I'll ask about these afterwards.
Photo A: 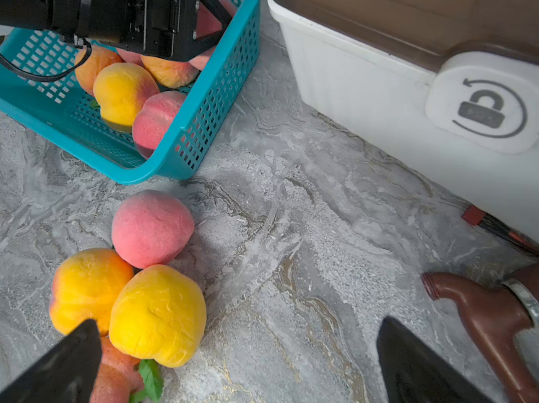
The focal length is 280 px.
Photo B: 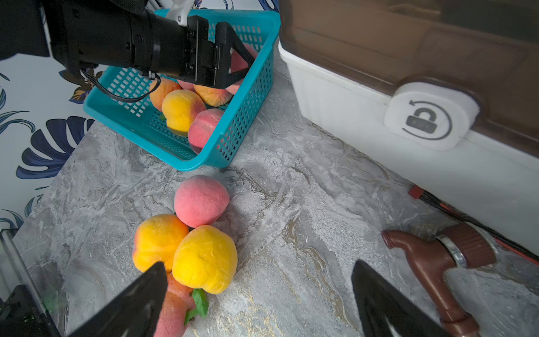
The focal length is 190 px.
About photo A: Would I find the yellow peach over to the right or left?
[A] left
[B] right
[A]

